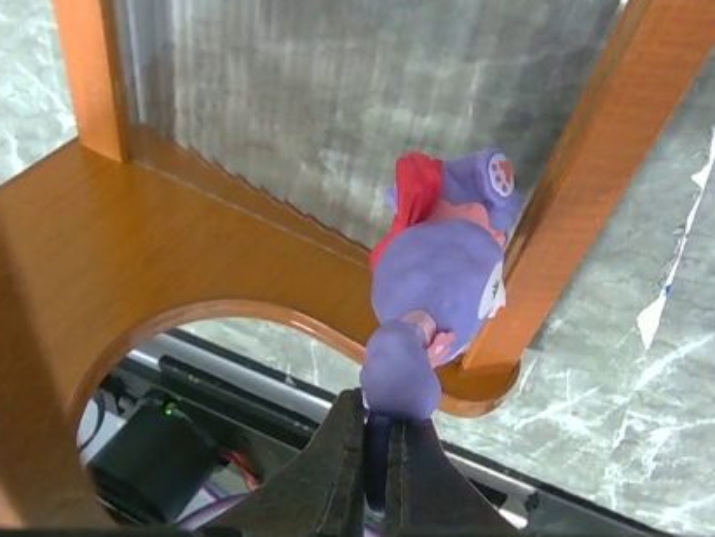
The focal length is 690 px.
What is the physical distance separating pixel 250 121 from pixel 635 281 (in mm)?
144

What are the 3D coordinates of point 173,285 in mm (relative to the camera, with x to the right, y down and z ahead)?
(-62, 6, 237)

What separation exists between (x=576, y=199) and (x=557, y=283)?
1.28 inches

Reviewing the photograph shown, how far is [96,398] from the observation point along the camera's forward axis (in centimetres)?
47.7

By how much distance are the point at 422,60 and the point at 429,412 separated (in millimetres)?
115

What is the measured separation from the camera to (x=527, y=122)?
19.6 centimetres

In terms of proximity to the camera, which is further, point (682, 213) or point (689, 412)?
point (689, 412)

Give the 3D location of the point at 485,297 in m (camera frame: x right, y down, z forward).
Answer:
(0.029, 0.007, 0.156)

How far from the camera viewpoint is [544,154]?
0.199 meters

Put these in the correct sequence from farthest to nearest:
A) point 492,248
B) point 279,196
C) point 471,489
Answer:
point 279,196
point 492,248
point 471,489

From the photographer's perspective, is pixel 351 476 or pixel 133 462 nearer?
pixel 351 476

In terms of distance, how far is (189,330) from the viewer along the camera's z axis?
15.23 inches

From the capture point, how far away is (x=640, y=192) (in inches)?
7.49

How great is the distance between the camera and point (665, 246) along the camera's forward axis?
0.643 feet

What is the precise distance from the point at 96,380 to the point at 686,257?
180mm

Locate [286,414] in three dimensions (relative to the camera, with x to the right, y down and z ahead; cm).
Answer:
(-4.0, 8.3, 38.6)

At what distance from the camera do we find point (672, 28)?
0.139m

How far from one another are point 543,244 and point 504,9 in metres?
0.062

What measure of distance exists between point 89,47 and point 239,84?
5.0 centimetres

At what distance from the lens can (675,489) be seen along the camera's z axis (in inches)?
10.12

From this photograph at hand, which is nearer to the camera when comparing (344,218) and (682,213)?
(682,213)

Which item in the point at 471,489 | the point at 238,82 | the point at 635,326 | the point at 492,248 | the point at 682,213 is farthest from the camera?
the point at 238,82

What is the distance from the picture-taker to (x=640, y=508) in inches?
10.85
